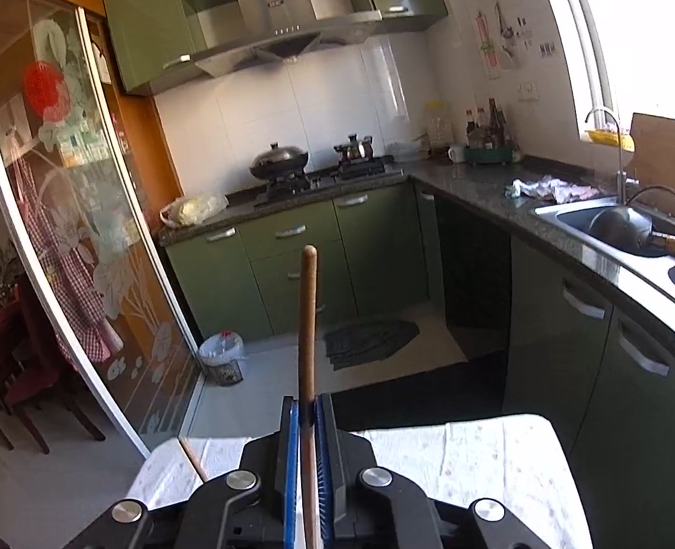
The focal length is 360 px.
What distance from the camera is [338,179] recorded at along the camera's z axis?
1.792 metres

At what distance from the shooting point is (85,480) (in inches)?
47.30

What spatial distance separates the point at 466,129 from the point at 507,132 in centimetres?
24.7

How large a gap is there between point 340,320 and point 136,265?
1.077 meters

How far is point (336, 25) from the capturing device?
1449 millimetres

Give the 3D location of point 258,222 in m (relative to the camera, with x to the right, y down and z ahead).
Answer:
(-0.368, -0.252, 1.679)

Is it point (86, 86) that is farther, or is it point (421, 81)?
point (421, 81)

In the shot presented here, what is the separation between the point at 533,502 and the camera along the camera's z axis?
294 millimetres

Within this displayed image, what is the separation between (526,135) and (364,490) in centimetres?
177.2

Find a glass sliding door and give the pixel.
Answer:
(78, 262)

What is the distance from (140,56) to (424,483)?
2067mm

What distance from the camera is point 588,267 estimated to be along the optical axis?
22.15 inches

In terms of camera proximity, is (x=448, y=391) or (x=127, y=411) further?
(x=448, y=391)

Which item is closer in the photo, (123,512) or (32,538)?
(123,512)

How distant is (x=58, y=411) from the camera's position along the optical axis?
68.51 inches

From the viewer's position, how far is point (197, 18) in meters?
1.623

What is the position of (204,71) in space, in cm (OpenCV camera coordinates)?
(-70.3, -117.2, 172.6)

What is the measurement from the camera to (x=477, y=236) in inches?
43.17
